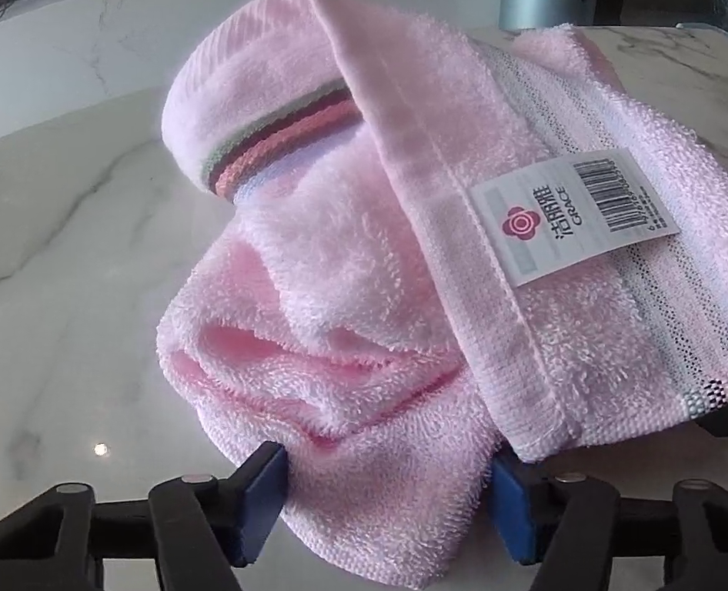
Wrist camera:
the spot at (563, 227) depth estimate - 13.1 cm
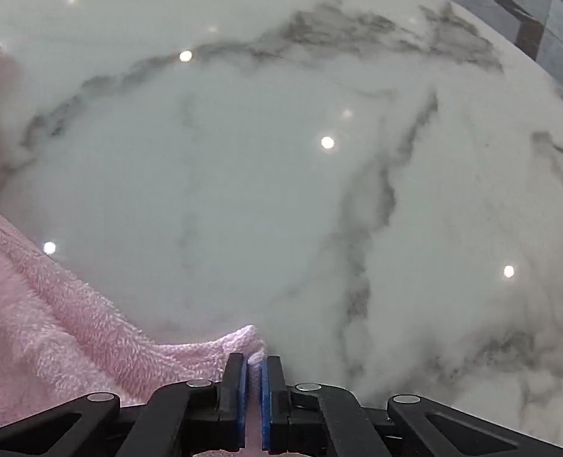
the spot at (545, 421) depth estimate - 18.7 cm
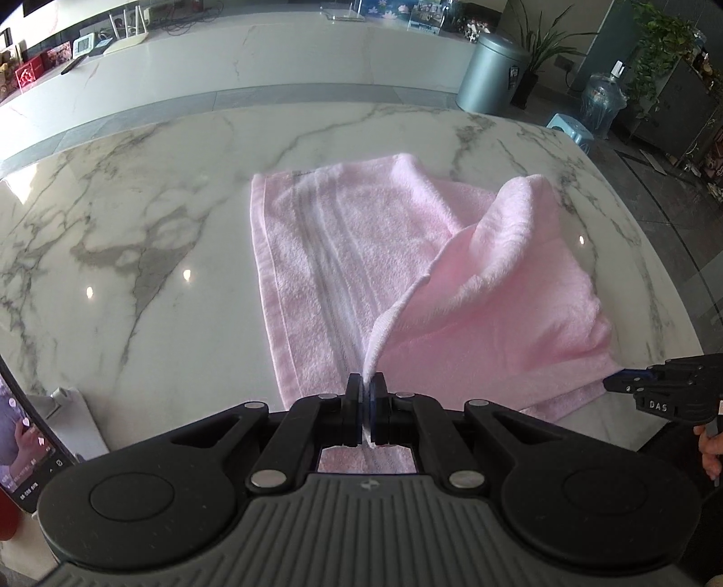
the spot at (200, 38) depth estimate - 91.0 cm
